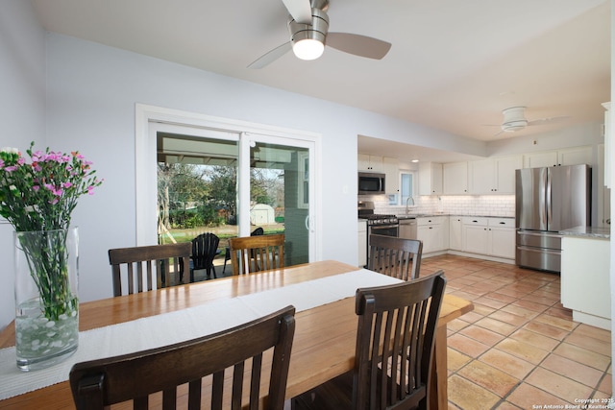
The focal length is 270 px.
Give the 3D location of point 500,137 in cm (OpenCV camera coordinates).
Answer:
(374, -130, 523)

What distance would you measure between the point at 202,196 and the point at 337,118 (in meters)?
1.91

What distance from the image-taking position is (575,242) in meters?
2.74

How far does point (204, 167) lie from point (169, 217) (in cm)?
58

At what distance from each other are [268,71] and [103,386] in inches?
104

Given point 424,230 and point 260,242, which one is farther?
point 424,230

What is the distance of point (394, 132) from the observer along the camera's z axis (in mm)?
3996

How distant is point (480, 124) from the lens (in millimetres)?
4258

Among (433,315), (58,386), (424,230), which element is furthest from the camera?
(424,230)

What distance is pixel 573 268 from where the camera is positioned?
2766mm

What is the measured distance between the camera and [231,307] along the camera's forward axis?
4.01ft

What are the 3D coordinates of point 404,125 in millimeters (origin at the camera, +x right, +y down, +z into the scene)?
(1474, -1217, 4117)

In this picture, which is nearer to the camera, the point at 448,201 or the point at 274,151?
the point at 274,151

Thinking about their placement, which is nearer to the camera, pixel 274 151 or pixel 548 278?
pixel 274 151

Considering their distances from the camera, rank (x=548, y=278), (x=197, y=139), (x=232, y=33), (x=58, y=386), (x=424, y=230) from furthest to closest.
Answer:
(x=424, y=230), (x=548, y=278), (x=197, y=139), (x=232, y=33), (x=58, y=386)

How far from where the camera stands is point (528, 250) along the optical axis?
4609mm

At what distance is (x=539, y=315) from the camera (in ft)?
9.30

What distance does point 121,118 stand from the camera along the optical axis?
218 centimetres

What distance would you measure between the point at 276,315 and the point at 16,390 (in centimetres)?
72

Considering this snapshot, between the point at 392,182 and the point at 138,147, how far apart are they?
458 cm

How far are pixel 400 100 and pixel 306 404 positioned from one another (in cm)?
321

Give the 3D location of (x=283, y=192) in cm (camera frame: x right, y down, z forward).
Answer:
(-28, -15, 316)

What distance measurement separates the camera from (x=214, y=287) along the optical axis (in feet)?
4.96
